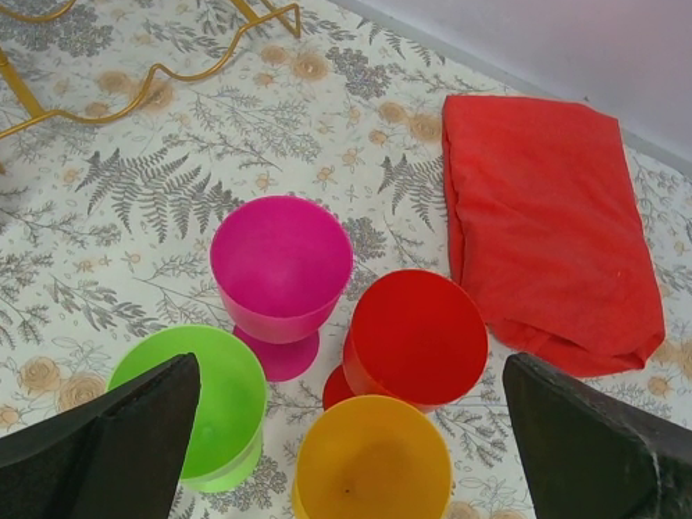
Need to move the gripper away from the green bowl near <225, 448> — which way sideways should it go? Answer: right
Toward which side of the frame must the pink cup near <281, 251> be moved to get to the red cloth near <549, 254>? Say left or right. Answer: right
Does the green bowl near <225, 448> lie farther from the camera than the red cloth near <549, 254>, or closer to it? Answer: closer
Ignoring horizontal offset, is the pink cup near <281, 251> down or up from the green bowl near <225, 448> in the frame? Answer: up
